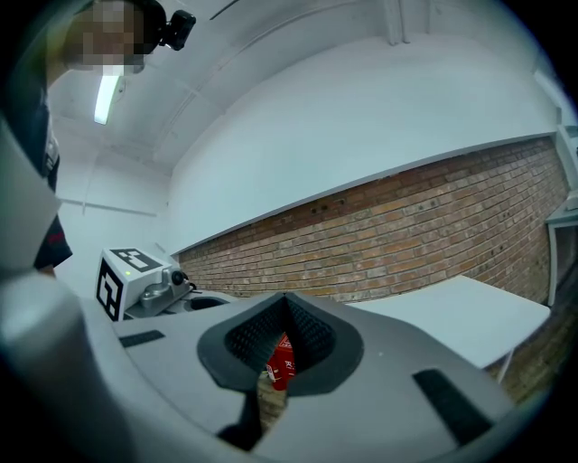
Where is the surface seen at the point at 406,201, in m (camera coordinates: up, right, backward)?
(0.151, 0.690, -0.641)

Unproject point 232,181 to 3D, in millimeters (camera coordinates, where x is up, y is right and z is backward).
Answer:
(411, -495, -1142)

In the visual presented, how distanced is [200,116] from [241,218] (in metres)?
1.775

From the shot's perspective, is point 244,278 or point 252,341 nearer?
point 252,341

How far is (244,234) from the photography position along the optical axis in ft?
3.932

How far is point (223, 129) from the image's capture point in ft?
4.539

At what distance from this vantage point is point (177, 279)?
138 mm

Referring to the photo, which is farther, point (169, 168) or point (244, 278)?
point (169, 168)

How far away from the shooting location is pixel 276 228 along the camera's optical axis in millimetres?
1041

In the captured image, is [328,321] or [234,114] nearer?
[328,321]

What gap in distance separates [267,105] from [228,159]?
663 mm

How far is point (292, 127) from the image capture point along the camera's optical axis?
89.8 centimetres

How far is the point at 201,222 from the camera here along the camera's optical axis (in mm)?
1330

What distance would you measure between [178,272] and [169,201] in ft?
9.386

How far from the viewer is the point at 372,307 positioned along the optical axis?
58.9 centimetres

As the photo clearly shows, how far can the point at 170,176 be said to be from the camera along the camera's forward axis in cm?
214.2

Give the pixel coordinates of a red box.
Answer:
[282,359]

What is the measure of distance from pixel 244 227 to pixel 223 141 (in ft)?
3.422
